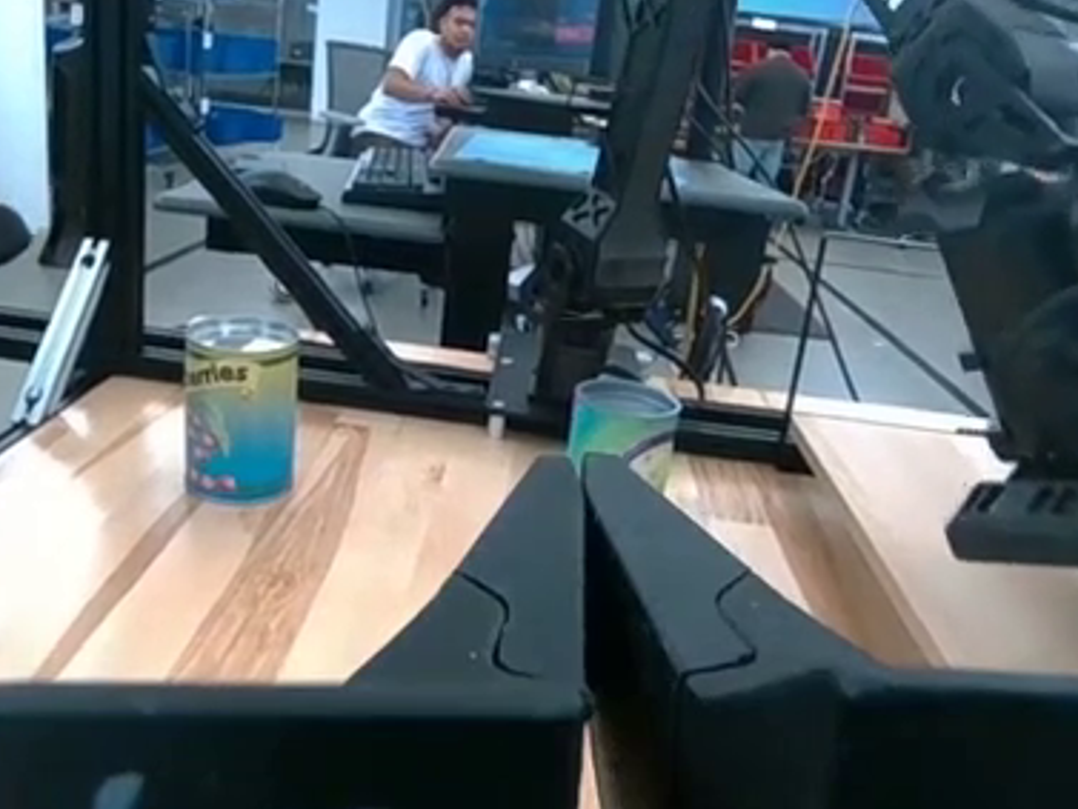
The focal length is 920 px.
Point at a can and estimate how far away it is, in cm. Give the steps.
Location: (238, 347)
Endpoints: (241, 318), (241, 501)
Size in pixels = 501 - 318 = 183 px
True size ~ 11.3 cm
Distance = focal length * true size / size in pixels = 920 * 11.3 / 183 = 56.8 cm
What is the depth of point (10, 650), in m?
0.41
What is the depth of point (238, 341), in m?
0.56
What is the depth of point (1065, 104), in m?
0.40
